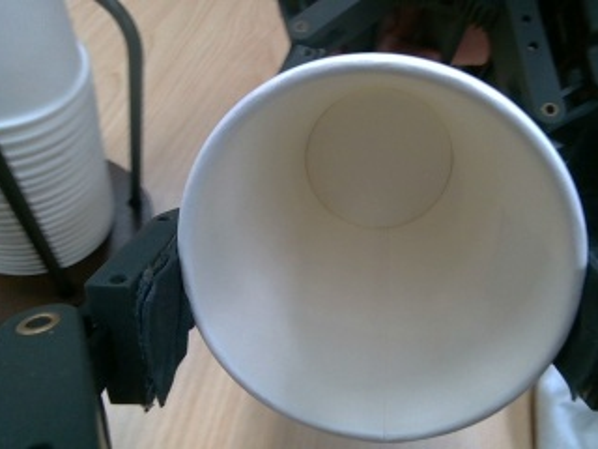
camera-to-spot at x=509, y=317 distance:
7.9 cm
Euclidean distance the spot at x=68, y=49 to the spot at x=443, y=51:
14.4 cm
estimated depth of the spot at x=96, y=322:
6.7 cm
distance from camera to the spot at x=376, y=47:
16.5 cm
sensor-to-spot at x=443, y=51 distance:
16.1 cm
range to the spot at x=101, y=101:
30.7 cm
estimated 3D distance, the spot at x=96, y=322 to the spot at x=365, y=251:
7.1 cm
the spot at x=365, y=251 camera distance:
11.4 cm
